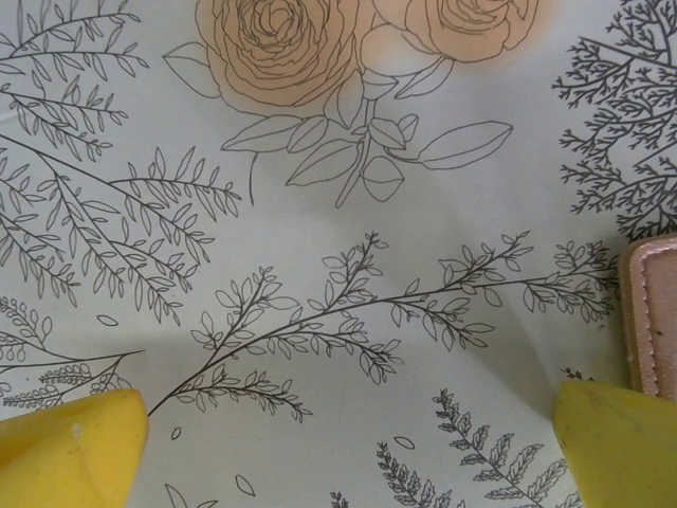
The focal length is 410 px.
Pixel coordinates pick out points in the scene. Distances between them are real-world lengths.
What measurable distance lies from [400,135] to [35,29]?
0.09 metres

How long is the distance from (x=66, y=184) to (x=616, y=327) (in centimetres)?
13.4

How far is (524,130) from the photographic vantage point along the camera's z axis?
0.287 ft

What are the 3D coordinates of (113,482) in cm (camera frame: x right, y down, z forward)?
(-4.6, 4.6, 8.3)

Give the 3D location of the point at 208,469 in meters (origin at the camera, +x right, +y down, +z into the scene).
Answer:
(-0.034, 0.055, 0.106)

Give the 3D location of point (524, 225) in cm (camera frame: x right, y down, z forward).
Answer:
(4.0, -0.6, 9.0)

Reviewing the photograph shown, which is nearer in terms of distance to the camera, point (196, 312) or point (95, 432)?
point (95, 432)

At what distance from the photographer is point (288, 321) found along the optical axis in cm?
9.8

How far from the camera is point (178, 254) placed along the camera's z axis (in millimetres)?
100

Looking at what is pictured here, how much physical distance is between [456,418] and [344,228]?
0.05 meters

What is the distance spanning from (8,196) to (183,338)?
57 millimetres

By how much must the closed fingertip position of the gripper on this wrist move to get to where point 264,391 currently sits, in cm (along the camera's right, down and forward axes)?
(-2.1, -0.1, 0.8)

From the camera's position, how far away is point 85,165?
0.10 meters

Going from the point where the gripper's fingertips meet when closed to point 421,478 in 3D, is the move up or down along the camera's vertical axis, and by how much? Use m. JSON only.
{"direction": "down", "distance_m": 0.020}

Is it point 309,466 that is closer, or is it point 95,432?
point 95,432

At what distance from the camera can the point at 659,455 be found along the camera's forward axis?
0.210 ft

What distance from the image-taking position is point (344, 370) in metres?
0.10

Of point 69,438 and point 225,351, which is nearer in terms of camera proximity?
point 69,438

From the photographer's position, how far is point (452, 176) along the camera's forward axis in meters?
0.09

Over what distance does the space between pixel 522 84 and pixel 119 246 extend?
0.330 feet

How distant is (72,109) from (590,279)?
127mm

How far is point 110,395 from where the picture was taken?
87mm

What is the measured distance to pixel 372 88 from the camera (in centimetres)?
9.0

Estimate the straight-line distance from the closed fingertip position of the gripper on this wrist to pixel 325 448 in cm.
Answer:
1.6

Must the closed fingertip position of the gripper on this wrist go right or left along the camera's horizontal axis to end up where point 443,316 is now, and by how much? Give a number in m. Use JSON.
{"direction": "right", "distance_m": 0.021}
